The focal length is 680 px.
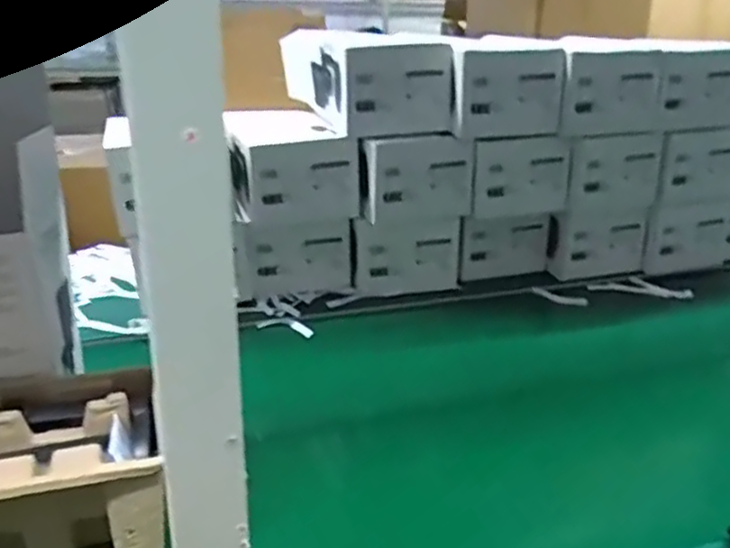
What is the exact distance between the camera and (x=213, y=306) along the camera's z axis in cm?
31.0

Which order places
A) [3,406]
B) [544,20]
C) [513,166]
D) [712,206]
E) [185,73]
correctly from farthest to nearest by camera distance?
[544,20] > [712,206] > [513,166] > [3,406] > [185,73]

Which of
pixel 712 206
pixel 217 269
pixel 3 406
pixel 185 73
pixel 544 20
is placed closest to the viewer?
pixel 185 73

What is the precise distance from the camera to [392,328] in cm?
102.8

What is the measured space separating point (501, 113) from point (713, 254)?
468 mm

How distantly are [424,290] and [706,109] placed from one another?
0.499 meters

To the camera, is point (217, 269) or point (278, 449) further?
point (278, 449)

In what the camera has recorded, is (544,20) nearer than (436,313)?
No

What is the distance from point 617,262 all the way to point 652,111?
0.775 ft

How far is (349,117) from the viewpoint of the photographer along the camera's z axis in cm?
89.5

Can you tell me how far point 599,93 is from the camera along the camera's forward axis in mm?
955

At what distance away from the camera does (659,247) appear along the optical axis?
108.2 centimetres

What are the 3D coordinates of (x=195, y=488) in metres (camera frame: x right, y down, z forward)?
(-0.083, 0.105, 0.332)

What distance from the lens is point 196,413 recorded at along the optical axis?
12.61 inches

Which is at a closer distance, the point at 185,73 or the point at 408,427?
the point at 185,73

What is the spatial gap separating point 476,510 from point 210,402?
2.836ft

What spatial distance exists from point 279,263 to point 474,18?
211.5 cm

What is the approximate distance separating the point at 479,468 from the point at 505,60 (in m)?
0.621

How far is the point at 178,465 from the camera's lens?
0.326m

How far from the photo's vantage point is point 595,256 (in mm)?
1063

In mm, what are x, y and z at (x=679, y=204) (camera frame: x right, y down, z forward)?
(490, -109, 1062)

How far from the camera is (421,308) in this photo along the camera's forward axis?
1023 mm

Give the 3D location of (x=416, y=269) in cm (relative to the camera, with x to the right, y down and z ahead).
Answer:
(7.6, -0.6, 99.2)
